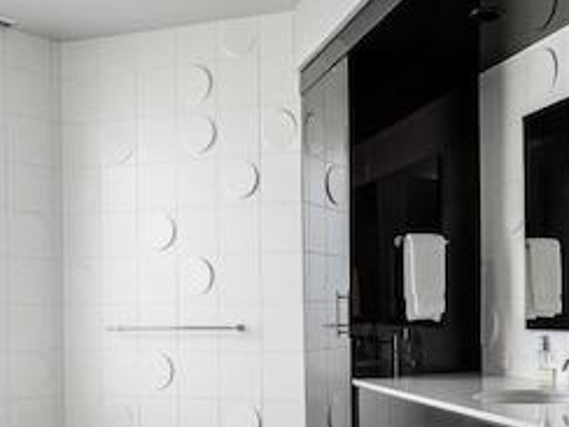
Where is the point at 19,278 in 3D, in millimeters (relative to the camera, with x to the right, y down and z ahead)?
(-1248, 346, 4056)

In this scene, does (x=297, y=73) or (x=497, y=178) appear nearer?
(x=497, y=178)

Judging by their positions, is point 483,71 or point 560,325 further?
point 483,71

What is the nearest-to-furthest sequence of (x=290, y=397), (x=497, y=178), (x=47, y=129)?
(x=497, y=178), (x=290, y=397), (x=47, y=129)

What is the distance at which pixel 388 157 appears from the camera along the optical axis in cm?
296

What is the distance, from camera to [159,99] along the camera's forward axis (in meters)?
4.03

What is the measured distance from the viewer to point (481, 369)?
2852 millimetres

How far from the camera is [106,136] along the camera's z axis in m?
4.16

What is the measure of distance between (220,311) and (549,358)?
181 centimetres

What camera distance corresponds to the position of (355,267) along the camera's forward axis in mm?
2933

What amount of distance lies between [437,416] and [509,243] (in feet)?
2.82

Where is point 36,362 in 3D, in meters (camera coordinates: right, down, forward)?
(-1.20, 0.77, 4.05)

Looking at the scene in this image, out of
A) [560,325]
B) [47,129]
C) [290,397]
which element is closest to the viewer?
[560,325]

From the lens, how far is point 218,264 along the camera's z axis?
3.78 meters

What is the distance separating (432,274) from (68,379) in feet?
7.23

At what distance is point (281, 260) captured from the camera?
3.63 metres

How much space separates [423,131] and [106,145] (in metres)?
1.86

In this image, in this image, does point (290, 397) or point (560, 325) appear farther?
point (290, 397)

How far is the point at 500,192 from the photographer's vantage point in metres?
2.77

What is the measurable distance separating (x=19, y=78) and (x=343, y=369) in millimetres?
2313

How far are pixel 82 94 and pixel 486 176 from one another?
2.29 meters

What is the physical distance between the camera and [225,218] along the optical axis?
3789 mm

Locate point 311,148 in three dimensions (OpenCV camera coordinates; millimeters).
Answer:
(138, -284, 3436)
